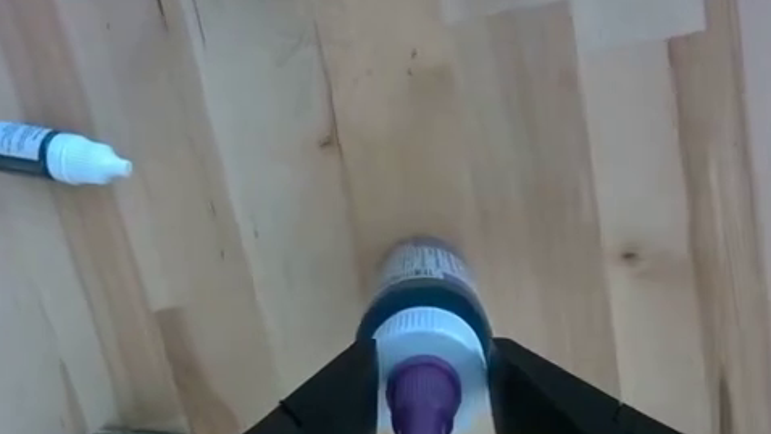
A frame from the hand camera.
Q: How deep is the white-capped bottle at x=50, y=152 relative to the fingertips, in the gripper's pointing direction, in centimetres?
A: roughly 8.7 centimetres
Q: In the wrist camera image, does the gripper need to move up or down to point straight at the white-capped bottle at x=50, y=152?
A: up
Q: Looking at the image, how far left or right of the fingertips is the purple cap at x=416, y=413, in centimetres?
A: left 0.6 centimetres
